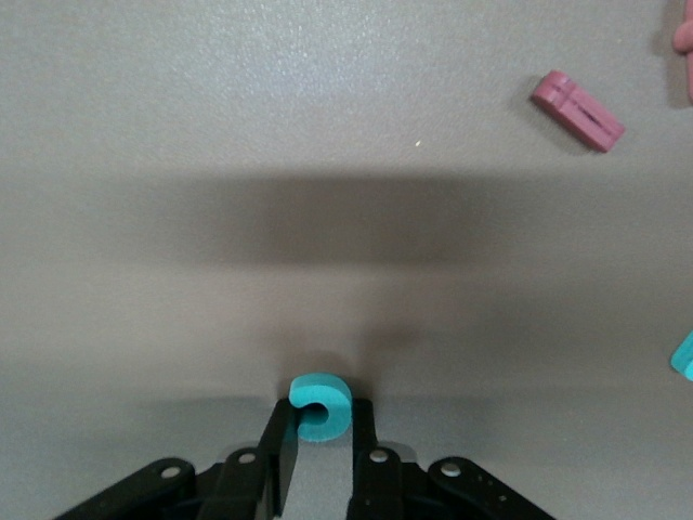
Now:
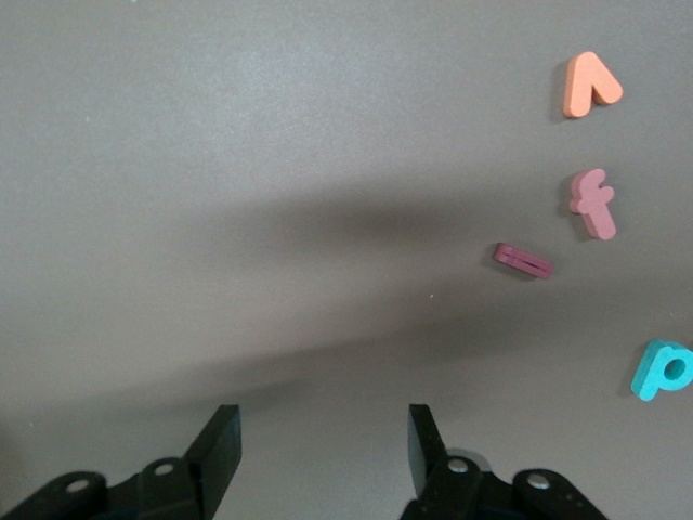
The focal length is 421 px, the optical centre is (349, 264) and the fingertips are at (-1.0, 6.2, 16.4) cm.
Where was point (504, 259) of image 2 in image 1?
[550, 96]
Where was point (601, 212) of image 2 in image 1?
out of view
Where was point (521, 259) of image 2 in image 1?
[577, 103]
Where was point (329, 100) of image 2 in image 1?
out of view
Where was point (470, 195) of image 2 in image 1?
out of view
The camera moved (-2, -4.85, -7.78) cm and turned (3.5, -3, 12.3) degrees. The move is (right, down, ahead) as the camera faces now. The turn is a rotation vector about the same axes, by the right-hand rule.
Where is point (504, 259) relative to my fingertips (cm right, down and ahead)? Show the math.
In image 1: (550, 96)
Lens distortion: small
With the camera's turn undone = (550, 96) rotated by (-3.5, 3, -12.3) degrees = (534, 80)
Shift in y = 80 − 259 = -179 px
Pixels from centre = 80 − 264 = -184 px
Depth = (focal length × move down − pixels from centre × move ahead) ÷ shift = (421 × (-4.85) − (-184) × (-7.78)) ÷ (-179) = (-2041.85 − 1431.52) ÷ (-179) = -3473.37 ÷ (-179) = 19.4 cm
Right of the camera = (x − centre x) × depth ÷ focal length = (504 − 349) × 19.4 ÷ 421 = 7.1 cm
Down from the camera = (y − centre y) × depth ÷ focal length = (259 − 264) × 19.4 ÷ 421 = -0.2 cm
From the fingertips = (right, down, depth) − fingertips = (7.1, -0.2, 19.4) − (-1.0, 6.2, 16.4) = (8.1, -6.4, 3.0) cm
Between the fingers? no
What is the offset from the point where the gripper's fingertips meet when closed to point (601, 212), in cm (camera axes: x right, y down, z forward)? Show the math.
In image 1: out of view, so can't triangulate
Depth ≈ 18.8 cm
Right of the camera = (x − centre x) × depth ÷ focal length = (601 − 349) × 18.8 ÷ 421 = 11.3 cm
Down from the camera = (y − centre y) × depth ÷ focal length = (212 − 264) × 18.8 ÷ 421 = -2.3 cm
From the fingertips = (right, down, depth) − fingertips = (11.3, -2.3, 18.8) − (-1.0, 6.2, 16.4) = (12.3, -8.5, 2.4) cm
Between the fingers? no
